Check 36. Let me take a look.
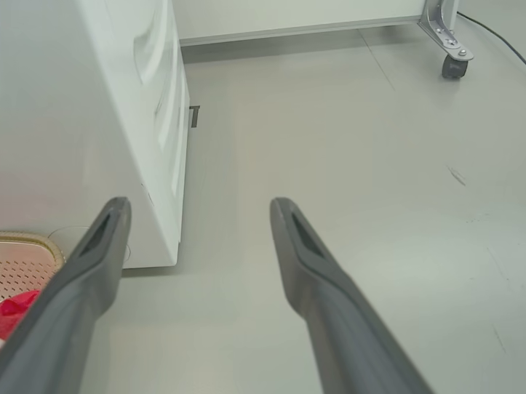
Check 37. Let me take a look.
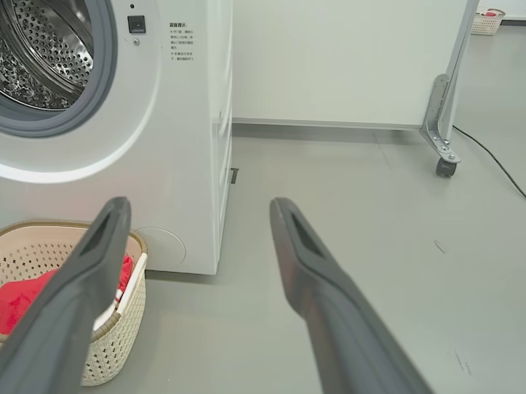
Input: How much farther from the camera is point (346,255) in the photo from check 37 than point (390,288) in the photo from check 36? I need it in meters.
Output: 0.261 meters
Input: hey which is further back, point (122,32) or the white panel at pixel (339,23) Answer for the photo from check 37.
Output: the white panel at pixel (339,23)
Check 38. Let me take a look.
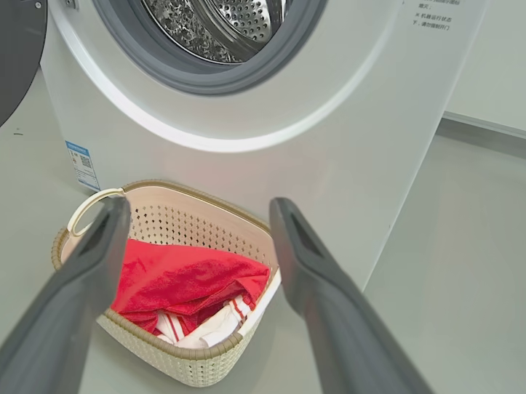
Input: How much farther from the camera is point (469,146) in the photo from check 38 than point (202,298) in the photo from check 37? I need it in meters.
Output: 0.335 meters
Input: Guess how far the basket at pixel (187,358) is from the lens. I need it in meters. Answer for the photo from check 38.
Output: 0.347 meters
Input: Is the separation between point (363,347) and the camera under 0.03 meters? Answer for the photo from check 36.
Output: no
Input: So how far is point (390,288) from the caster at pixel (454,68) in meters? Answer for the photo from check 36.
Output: 0.530 meters
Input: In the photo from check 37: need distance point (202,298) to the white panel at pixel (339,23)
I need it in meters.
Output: 0.757 meters
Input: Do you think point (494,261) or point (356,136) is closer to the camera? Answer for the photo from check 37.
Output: point (494,261)
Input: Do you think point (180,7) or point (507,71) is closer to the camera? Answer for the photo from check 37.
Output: point (180,7)
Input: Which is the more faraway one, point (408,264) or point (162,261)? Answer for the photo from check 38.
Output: point (408,264)
